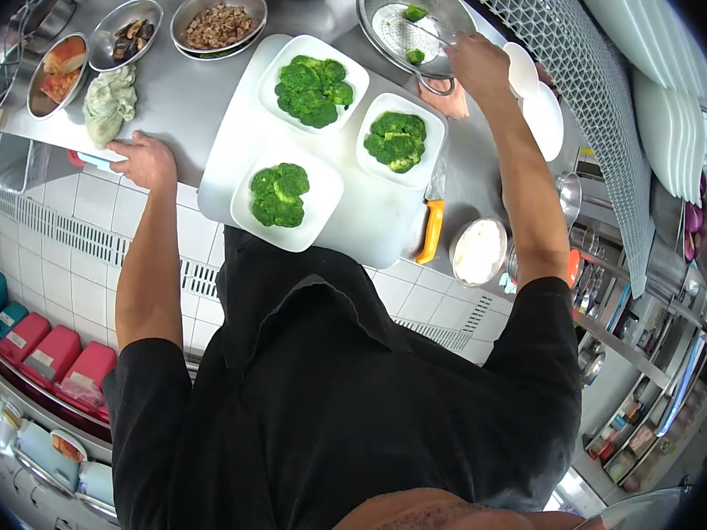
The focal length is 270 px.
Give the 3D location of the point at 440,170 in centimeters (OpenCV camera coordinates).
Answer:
(18.5, -19.8, 52.7)

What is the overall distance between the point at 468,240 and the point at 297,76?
1.518ft

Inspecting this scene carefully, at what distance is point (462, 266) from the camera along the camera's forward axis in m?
0.576

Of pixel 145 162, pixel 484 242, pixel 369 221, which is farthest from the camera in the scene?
pixel 484 242

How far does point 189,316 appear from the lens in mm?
1323

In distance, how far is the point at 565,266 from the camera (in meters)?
0.254

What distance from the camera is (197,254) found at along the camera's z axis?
4.046ft

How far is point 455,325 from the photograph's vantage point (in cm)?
209.2

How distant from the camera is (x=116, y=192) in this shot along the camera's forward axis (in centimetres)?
94.0

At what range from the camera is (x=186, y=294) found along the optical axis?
4.186 feet

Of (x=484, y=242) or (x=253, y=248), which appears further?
(x=484, y=242)

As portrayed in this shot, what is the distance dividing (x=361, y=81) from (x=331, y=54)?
68 millimetres

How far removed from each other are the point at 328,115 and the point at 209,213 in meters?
0.247

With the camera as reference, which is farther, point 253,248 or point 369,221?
point 369,221

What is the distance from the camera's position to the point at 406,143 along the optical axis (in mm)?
407

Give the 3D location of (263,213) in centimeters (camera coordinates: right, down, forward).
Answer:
(-13.6, -7.8, 39.1)

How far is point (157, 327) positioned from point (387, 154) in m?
0.412

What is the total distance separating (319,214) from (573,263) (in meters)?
0.753

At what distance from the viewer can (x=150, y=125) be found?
33.3cm

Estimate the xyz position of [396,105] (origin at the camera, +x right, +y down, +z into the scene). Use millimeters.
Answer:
(75, -270, 399)

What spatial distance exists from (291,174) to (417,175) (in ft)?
0.714

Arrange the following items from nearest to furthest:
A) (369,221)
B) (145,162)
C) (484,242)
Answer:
1. (145,162)
2. (369,221)
3. (484,242)
